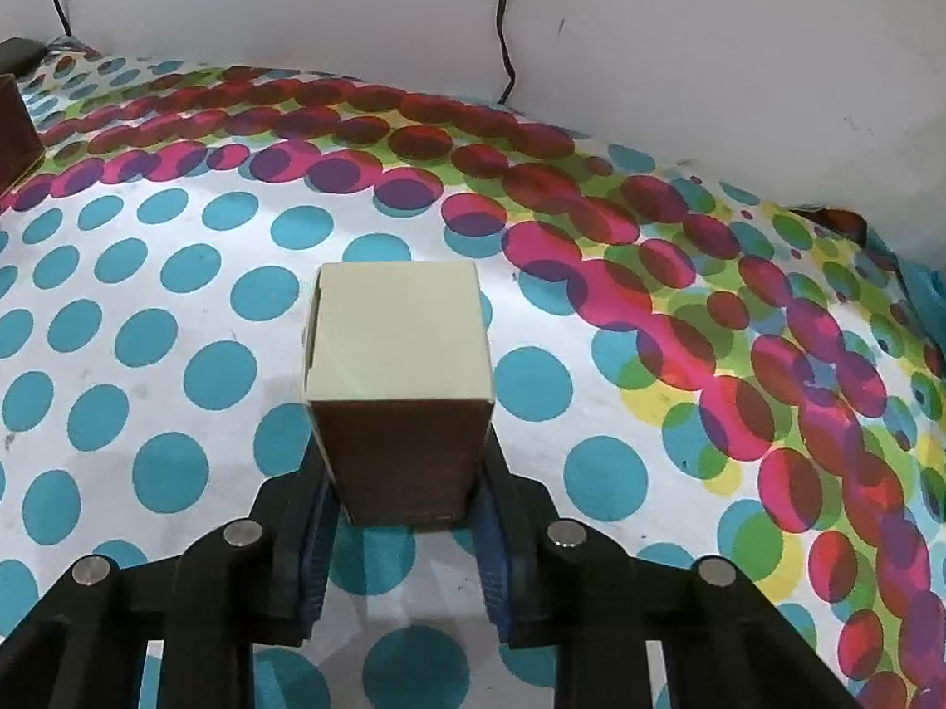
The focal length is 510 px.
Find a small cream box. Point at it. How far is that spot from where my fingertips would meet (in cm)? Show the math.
Where the fingertips would meet: at (407, 448), depth ≈ 12.9 cm
Small cream box: at (400, 383), depth ≈ 7.3 cm
Forward = object depth − fingertip depth = 7.3 − 12.9 = -5.6 cm
Right of the fingertips ≈ -0.1 cm
Down from the fingertips ≈ -2.6 cm
Total distance = √(forward² + right² + down²) = √((-5.6)² + (-0.1)² + (-2.6)²) = 6.2 cm
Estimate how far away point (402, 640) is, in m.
0.101
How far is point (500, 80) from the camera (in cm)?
24.3
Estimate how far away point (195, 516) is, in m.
0.120
